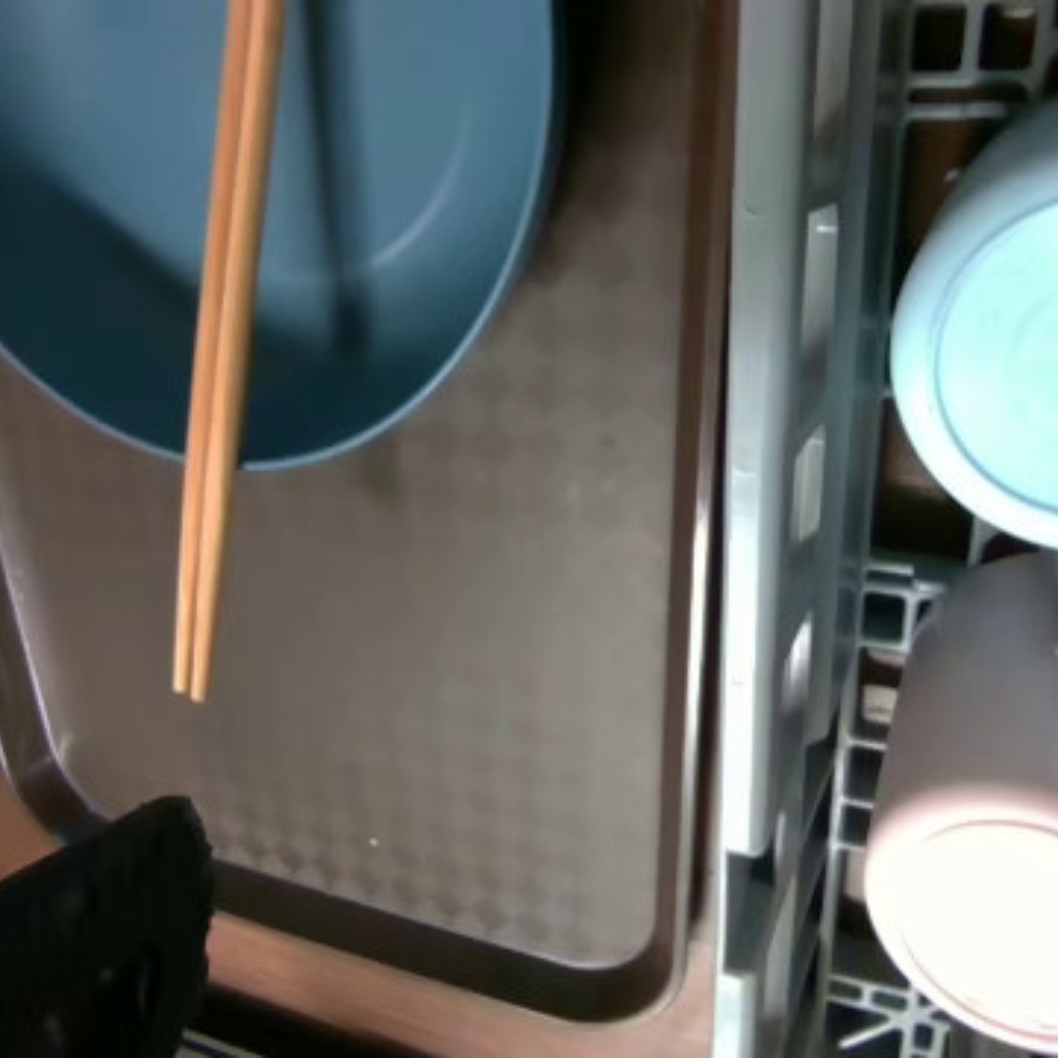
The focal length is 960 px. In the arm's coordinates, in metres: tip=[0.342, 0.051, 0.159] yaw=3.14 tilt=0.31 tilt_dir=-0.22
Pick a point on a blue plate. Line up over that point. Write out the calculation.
Blue plate: at (30, 101)
Where the gripper would land: (784, 586)
Error right in the image ≈ -0.237 m
Error up in the image ≈ 0.084 m
Image right, in the arm's axes = (cos(yaw), sin(yaw)) = (cos(3.14), sin(3.14)) = (-1.000, 0.002)
Image up, in the arm's axes = (-sin(yaw), cos(yaw)) = (-0.002, -1.000)
Move = error right × image right + error up × image up = -0.237 × (-1.000, 0.002) + 0.084 × (-0.002, -1.000) = (0.237, -0.084) m
Goal = tip + move = (0.342, 0.051) + (0.237, -0.084) = (0.579, -0.033) m
Length of the move = √(0.237² + (-0.084)²) = 0.251 m
Lined up before moving (within 0.02 m)? 0.251 ≥ 0.02, so no
